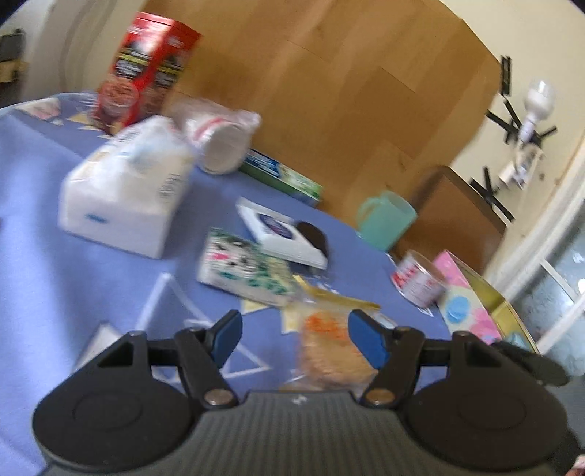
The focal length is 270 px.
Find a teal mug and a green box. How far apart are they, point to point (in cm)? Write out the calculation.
Teal mug: at (384, 219), depth ~ 48.6 cm
Green box: at (282, 175), depth ~ 46.4 cm
Offset across the image ~ 20.2 cm
Depth offset = 48.6 - 46.4 = 2.2 cm
Distance = sqrt(offset across the image**2 + depth offset**2) = sqrt(20.2**2 + 2.2**2) = 20.3 cm
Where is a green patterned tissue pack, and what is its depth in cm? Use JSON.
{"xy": [245, 267], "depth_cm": 20.2}
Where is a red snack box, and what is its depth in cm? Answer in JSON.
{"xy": [143, 69], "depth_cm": 25.3}
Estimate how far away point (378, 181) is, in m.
0.547
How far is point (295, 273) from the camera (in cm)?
27.3
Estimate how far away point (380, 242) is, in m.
0.508
